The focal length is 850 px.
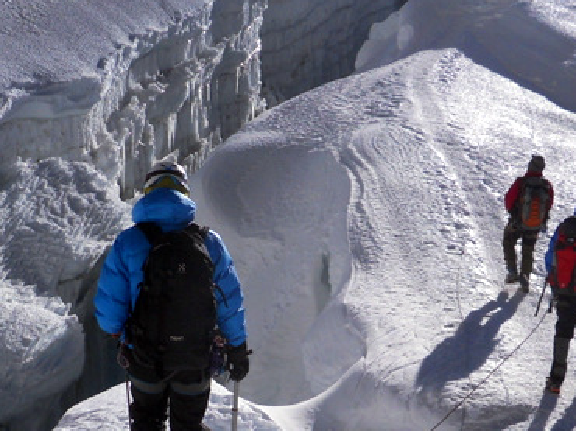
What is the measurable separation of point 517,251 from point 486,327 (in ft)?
5.07

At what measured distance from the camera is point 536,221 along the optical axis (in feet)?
21.9

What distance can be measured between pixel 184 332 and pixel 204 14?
1050 cm

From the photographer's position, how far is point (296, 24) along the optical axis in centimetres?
1836

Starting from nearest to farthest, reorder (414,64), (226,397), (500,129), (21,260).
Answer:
(226,397)
(21,260)
(500,129)
(414,64)

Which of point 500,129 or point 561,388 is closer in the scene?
point 561,388

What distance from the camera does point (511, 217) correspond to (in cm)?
680

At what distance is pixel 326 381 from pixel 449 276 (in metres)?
1.40

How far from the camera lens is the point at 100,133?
10205 mm

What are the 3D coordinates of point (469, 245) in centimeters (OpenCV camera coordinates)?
(155, 26, 739)

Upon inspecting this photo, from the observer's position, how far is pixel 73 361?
747 centimetres

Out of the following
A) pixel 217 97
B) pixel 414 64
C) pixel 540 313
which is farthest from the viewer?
pixel 217 97

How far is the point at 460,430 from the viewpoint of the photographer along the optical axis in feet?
16.6

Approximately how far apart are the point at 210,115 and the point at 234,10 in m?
1.72

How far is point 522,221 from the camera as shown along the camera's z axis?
6.69 metres

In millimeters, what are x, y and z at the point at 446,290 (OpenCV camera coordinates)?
(1240, 596, 6745)

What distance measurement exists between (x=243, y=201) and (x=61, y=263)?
6.81 feet

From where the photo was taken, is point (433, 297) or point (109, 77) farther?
point (109, 77)

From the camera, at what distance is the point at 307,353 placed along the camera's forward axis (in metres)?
6.78

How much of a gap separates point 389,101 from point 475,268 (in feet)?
12.4

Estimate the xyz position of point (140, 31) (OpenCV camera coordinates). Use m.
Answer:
(-1.93, -2.38, 11.38)

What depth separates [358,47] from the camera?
21234 mm

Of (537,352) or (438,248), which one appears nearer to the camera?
(537,352)
